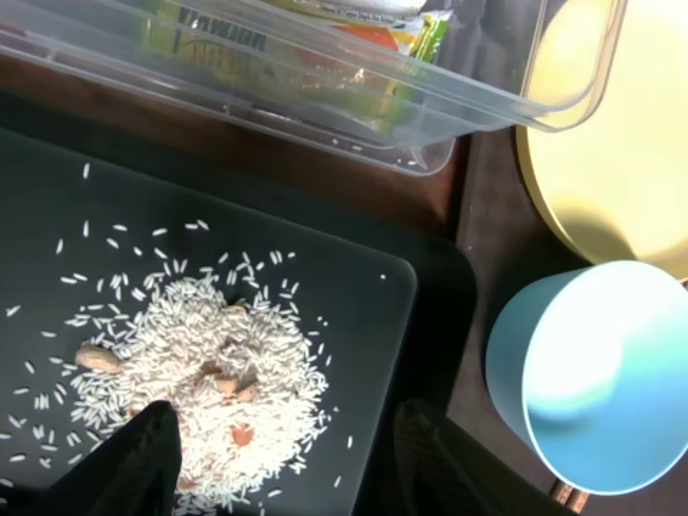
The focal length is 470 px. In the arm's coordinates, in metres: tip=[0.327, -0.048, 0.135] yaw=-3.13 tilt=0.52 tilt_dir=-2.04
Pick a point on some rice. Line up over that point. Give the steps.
Rice: pixel (197, 327)
Going straight down, the gripper lands at: (209, 325)
Gap right in the picture ≈ -0.005 m
Gap up in the picture ≈ -0.001 m
Picture right, in the arm's axes = (cos(yaw), sin(yaw)) = (cos(-3.13), sin(-3.13)) = (-1.000, -0.012)
Picture up, in the arm's axes = (-sin(yaw), cos(yaw)) = (0.012, -1.000)
Move = gap right × picture right + gap up × picture up = -0.005 × (-1.000, -0.012) + (-0.001) × (0.012, -1.000) = (0.005, 0.001) m
Target = tip + move = (0.327, -0.048) + (0.005, 0.001) = (0.332, -0.047) m
Length of the move = √(0.005² + 0.001²) = 0.005 m
Lined up already (within 0.02 m)? 0.005 < 0.02, so yes
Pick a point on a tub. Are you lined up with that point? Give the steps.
Tub: pixel (252, 86)
Going straight down, the gripper lands at: (209, 325)
Gap right in the picture ≈ 0.018 m
Gap up in the picture ≈ 0.115 m
Picture right, in the arm's axes = (cos(yaw), sin(yaw)) = (cos(-3.13), sin(-3.13)) = (-1.000, -0.012)
Picture up, in the arm's axes = (-sin(yaw), cos(yaw)) = (0.012, -1.000)
Move = gap right × picture right + gap up × picture up = 0.018 × (-1.000, -0.012) + 0.115 × (0.012, -1.000) = (-0.017, -0.115) m
Target = tip + move = (0.327, -0.048) + (-0.017, -0.115) = (0.310, -0.163) m
Length of the move = √((-0.017)² + (-0.115)²) = 0.116 m
Lined up (within 0.02 m)? 0.116 ≥ 0.02, so no
